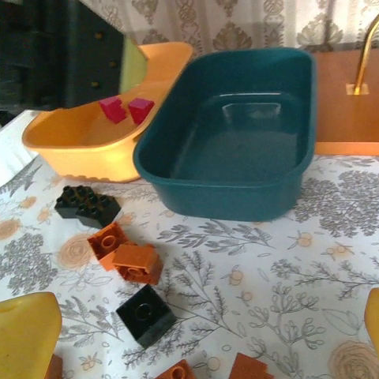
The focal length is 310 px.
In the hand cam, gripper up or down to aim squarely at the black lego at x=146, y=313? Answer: down
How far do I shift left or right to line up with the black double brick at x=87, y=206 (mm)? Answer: 127 left
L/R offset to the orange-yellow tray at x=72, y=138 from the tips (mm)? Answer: 185 left
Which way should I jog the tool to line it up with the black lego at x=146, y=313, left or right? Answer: left
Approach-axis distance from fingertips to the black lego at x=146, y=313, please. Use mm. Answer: 98
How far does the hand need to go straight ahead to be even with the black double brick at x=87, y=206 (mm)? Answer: 215
